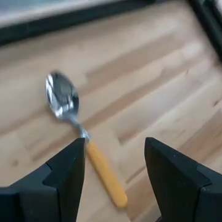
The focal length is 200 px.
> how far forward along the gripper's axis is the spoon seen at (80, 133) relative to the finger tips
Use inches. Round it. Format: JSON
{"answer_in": 6}
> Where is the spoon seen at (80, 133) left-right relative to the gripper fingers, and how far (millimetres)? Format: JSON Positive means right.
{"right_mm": -36}
